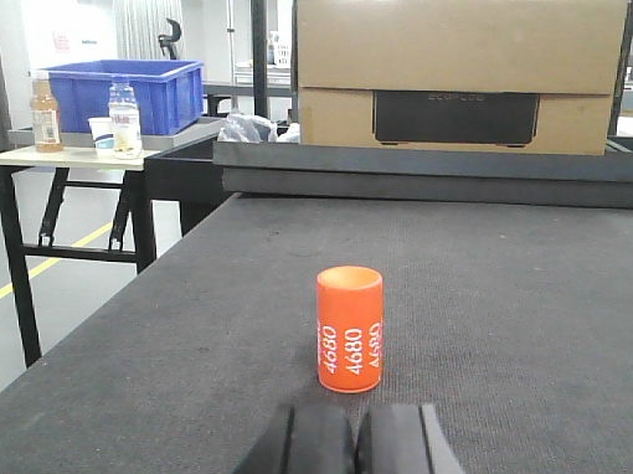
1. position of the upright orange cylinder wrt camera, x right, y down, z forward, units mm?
(2, 38, 409)
